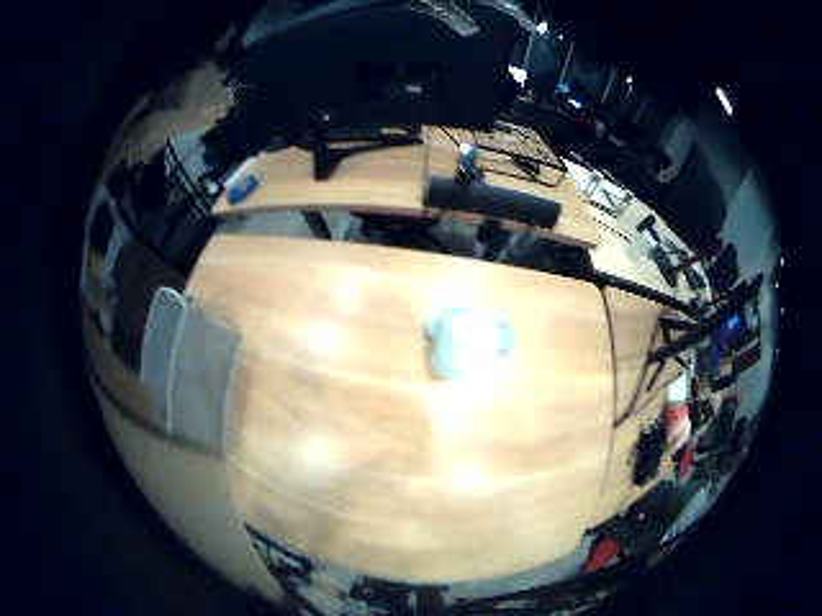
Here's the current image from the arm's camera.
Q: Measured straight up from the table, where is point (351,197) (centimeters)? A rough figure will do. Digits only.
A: 7
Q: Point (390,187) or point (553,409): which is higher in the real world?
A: point (390,187)
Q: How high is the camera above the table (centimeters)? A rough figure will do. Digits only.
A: 34
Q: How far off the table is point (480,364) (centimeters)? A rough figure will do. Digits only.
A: 8
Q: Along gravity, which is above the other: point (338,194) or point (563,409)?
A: point (338,194)
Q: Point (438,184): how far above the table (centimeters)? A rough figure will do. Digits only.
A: 12
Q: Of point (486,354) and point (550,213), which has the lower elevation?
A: point (486,354)
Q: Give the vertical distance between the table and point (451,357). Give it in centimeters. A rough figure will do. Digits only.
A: 8
